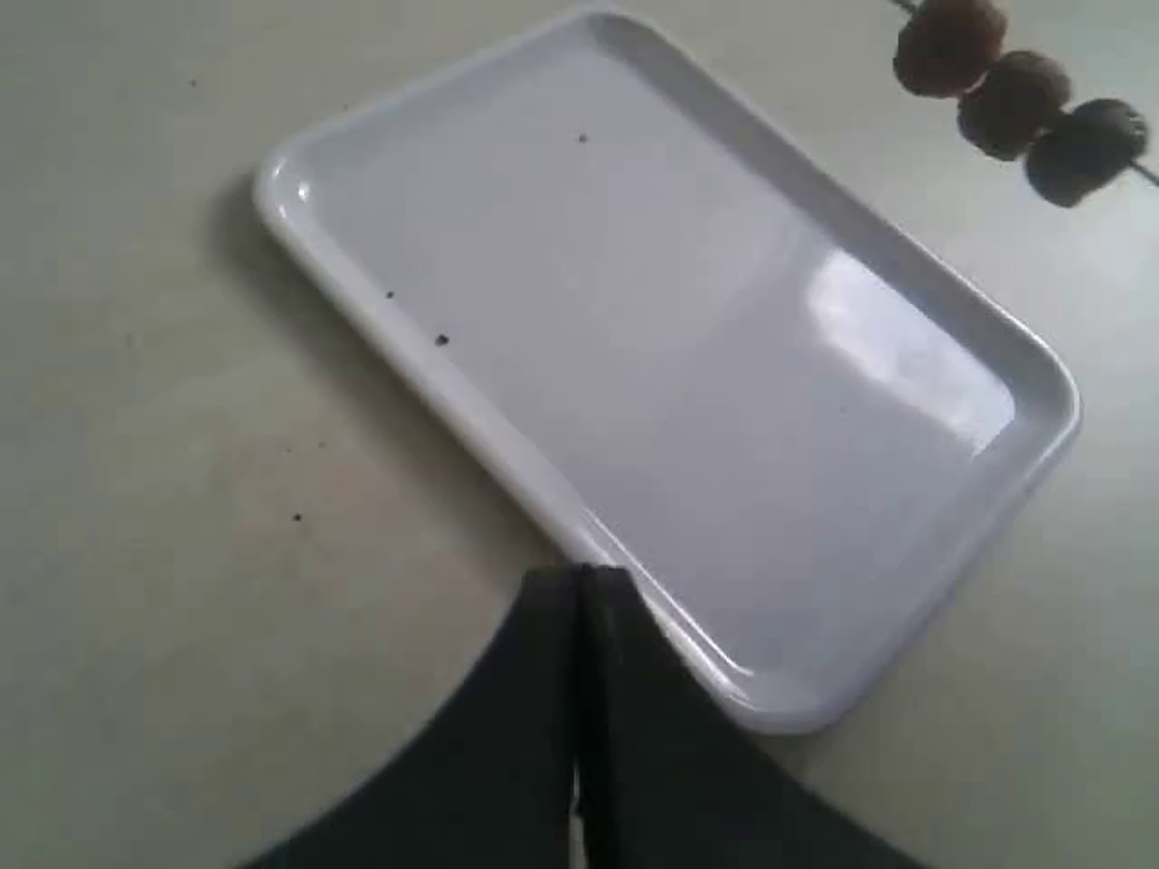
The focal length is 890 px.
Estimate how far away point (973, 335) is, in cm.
34.0
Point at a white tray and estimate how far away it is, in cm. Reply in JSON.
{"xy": [737, 393], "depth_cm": 30.9}
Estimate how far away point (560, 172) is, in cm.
34.8
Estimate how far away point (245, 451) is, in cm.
27.0
